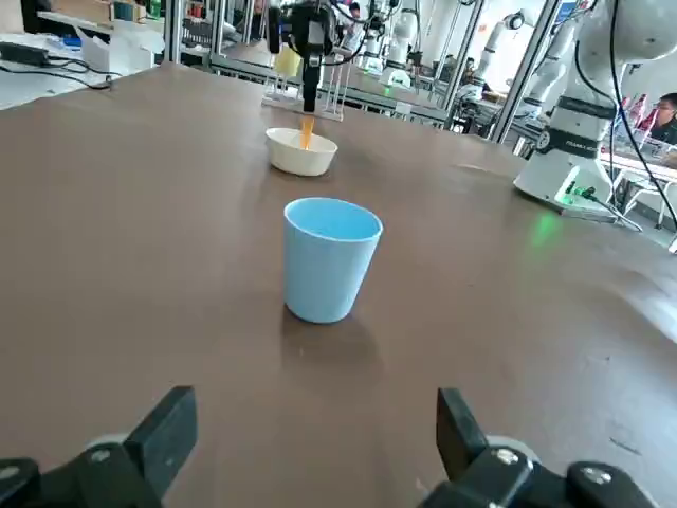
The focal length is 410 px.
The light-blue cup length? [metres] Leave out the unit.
0.102
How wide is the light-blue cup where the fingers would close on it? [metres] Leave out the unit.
0.065
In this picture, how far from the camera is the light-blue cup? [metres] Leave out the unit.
0.305
